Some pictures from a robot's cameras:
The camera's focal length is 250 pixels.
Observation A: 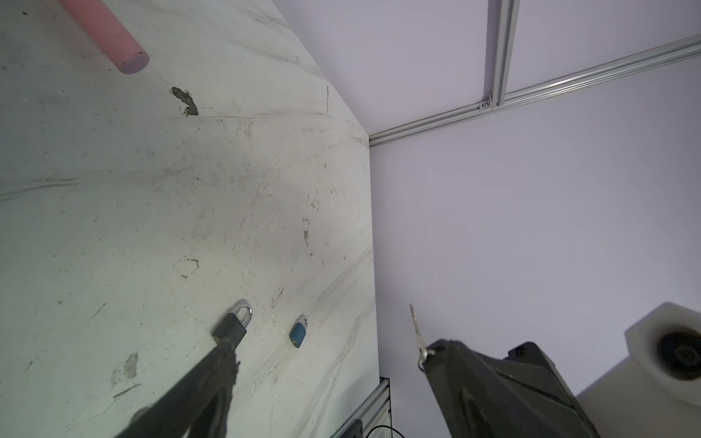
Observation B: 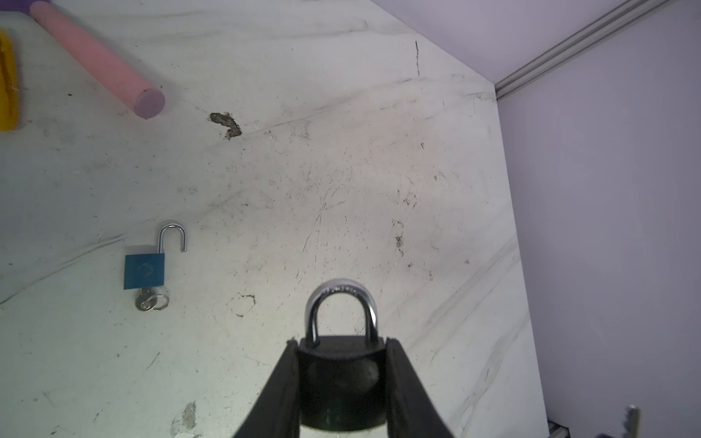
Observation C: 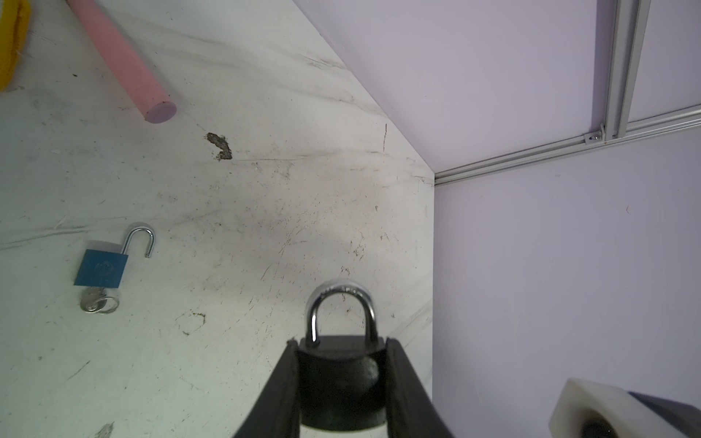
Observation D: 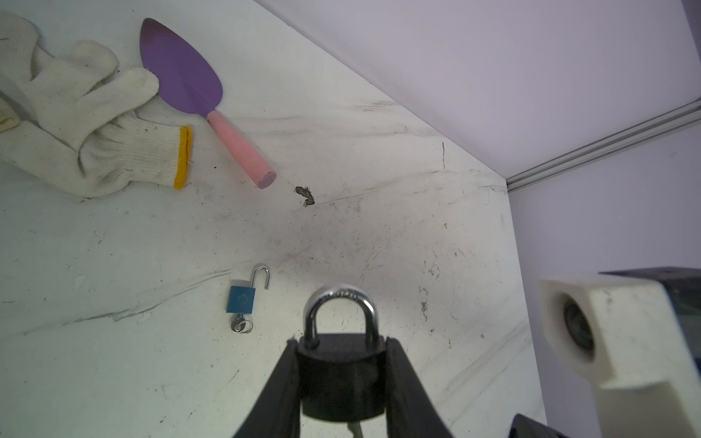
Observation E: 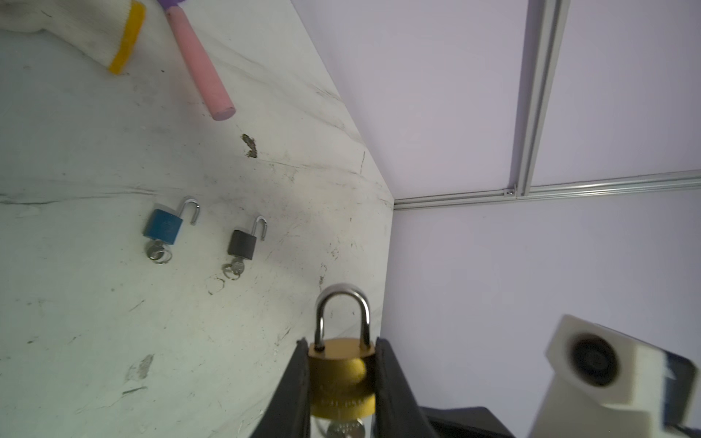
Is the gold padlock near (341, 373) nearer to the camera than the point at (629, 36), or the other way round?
In this photo, of the point at (629, 36) and the gold padlock near (341, 373), the one closer to the camera is the gold padlock near (341, 373).
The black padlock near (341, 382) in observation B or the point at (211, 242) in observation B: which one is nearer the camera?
Of the black padlock near (341, 382) in observation B and the point at (211, 242) in observation B, the one in front from the camera's view is the black padlock near (341, 382) in observation B.
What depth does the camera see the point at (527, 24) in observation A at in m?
Measured from the camera, the point at (527, 24) in observation A is 0.503 m away.
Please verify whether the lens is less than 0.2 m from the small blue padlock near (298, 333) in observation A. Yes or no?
No
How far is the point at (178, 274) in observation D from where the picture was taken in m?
The depth at the point at (178, 274) in observation D is 0.238 m.
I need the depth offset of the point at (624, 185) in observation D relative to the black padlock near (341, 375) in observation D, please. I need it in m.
The range offset of the point at (624, 185) in observation D beyond the black padlock near (341, 375) in observation D is 0.458 m.
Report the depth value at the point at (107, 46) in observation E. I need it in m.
Along the camera's viewing axis, the point at (107, 46) in observation E is 0.199 m out.
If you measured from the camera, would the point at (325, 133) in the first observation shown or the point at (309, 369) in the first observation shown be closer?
The nearer to the camera, of the point at (325, 133) in the first observation shown and the point at (309, 369) in the first observation shown, is the point at (309, 369) in the first observation shown.
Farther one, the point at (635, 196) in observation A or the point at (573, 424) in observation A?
Between the point at (635, 196) in observation A and the point at (573, 424) in observation A, the one lying at greater depth is the point at (635, 196) in observation A.
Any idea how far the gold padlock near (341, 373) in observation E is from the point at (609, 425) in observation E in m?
The 3D distance between the gold padlock near (341, 373) in observation E and the point at (609, 425) in observation E comes to 0.135 m.
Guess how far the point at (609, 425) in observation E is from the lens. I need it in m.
The point at (609, 425) in observation E appears at a camera distance of 0.112 m.
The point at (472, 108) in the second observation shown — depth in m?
Seen from the camera, the point at (472, 108) in the second observation shown lies at a depth of 0.529 m.
